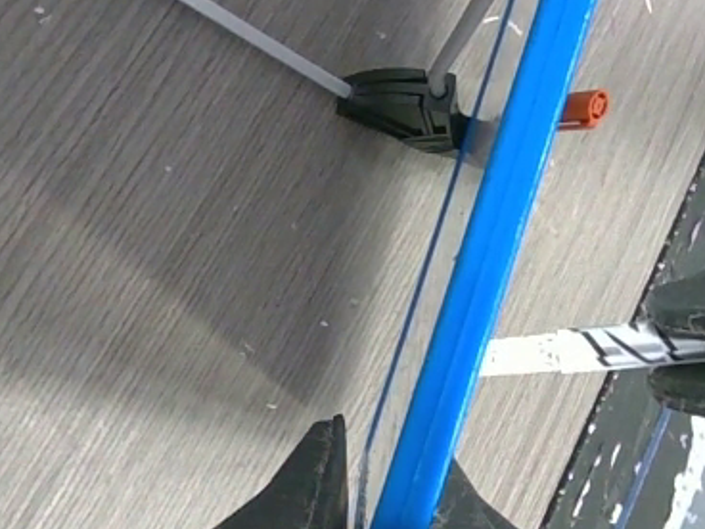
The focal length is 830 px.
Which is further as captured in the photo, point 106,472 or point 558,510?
point 558,510

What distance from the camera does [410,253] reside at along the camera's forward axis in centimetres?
31.8

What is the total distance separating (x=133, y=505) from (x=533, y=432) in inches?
7.88

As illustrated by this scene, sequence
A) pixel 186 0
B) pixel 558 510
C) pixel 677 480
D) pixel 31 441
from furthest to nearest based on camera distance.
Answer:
pixel 677 480 > pixel 558 510 > pixel 186 0 > pixel 31 441

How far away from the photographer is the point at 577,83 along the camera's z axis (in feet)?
1.257

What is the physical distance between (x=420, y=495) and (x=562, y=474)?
12.81 inches

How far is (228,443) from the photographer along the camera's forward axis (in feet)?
0.878

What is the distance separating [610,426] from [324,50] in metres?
0.251

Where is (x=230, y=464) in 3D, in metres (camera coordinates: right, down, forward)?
(-0.040, 0.066, 0.269)

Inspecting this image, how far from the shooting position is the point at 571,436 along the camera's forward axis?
1.309ft

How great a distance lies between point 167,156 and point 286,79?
0.168ft

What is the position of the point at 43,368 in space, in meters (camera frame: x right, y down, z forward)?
(-0.084, 0.029, 0.227)

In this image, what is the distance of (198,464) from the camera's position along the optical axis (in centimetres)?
26.1

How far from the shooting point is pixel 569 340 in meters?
0.179

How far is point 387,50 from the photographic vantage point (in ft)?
1.001

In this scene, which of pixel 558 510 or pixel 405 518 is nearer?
pixel 405 518

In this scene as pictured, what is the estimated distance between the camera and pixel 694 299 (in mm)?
169

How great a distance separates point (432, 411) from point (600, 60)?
0.339 meters

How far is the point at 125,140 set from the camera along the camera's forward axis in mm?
241

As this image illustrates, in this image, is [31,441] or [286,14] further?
[286,14]

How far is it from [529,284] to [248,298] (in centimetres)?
15.1

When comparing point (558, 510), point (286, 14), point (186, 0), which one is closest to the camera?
point (186, 0)

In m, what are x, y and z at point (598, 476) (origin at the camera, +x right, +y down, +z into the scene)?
(0.128, 0.110, 0.417)
